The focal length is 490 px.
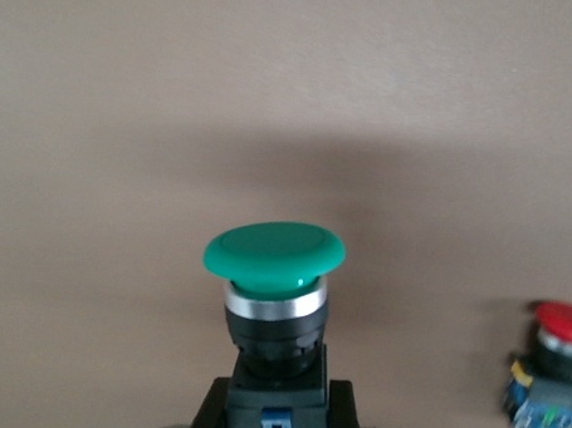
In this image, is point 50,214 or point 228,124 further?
point 50,214

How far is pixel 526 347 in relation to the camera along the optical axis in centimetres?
28.0

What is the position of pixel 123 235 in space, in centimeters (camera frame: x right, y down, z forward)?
(-9.8, 1.3, 30.0)

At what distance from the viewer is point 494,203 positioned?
26.7 centimetres

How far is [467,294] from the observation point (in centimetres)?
27.9

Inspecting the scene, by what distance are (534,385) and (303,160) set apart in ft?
0.594

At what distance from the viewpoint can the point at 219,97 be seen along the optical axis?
27.6 centimetres

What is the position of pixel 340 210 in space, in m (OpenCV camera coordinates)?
(0.031, -0.002, 0.279)

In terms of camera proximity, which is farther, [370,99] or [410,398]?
[410,398]

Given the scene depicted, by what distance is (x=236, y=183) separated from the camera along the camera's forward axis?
0.933 ft

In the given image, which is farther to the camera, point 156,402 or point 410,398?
point 156,402

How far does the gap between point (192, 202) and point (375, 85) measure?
12.3 centimetres

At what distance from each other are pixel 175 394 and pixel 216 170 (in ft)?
0.495

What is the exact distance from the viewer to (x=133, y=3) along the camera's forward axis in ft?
0.893

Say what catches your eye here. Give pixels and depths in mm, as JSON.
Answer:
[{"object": "brown counter", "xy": [101, 93], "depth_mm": 284}, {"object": "red-capped button", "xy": [557, 363], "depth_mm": 255}, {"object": "green button", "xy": [274, 254], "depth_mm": 134}]

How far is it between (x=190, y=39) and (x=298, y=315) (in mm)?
195

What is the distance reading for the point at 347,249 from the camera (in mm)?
287

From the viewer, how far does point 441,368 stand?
290 millimetres
